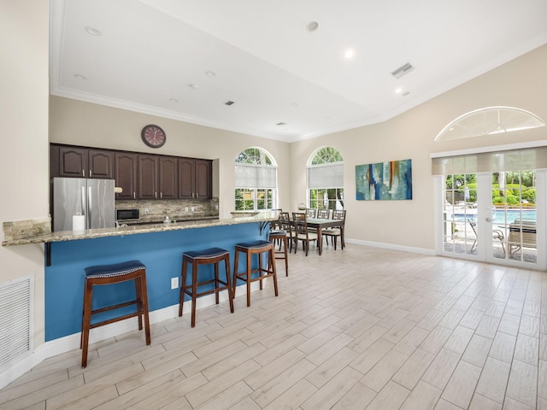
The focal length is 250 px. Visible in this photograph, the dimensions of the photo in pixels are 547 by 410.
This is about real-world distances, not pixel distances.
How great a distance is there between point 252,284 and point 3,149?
281 centimetres

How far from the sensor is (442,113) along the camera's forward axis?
5.18m

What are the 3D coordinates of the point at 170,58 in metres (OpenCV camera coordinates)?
(-1.44, -2.06, 3.54)

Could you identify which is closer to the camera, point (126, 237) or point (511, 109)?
point (126, 237)

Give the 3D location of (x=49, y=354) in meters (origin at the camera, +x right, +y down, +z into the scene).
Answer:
(-1.79, 1.19, 2.01)

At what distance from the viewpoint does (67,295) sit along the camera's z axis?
2092mm

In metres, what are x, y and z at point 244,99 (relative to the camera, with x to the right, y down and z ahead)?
(-0.57, -2.11, 5.04)

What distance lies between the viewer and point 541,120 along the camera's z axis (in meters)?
4.14

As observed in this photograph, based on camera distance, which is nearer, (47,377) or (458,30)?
(47,377)

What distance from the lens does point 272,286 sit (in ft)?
11.9

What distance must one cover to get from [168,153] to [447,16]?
535 centimetres

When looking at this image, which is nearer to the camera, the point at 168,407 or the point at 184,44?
the point at 168,407

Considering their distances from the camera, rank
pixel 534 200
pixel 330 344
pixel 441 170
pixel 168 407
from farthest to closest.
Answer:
pixel 441 170, pixel 534 200, pixel 330 344, pixel 168 407

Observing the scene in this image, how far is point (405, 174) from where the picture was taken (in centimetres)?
575

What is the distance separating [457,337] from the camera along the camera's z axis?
2.29 meters

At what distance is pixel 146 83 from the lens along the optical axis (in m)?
4.25

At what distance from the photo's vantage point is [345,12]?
3010 millimetres

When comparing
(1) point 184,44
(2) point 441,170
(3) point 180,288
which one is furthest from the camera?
(2) point 441,170

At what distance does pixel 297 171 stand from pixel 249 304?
5773mm

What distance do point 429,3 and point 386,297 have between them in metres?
3.63

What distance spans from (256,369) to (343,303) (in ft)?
4.91

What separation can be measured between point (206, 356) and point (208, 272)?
3.52 ft

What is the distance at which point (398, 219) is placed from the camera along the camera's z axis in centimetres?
592
